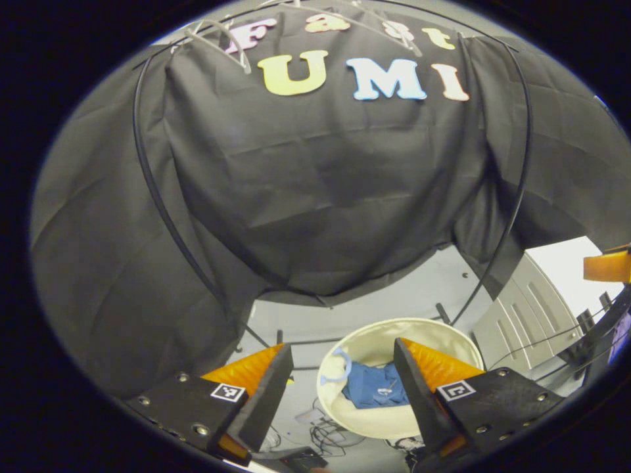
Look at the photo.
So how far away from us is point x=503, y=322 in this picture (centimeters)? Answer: about 49.6 cm
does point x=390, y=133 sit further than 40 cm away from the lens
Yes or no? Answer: yes
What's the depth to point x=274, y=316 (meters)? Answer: about 1.231 m
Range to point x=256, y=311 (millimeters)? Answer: about 1280 mm
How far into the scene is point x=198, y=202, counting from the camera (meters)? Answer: about 0.882 m
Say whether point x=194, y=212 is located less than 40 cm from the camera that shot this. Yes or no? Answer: no
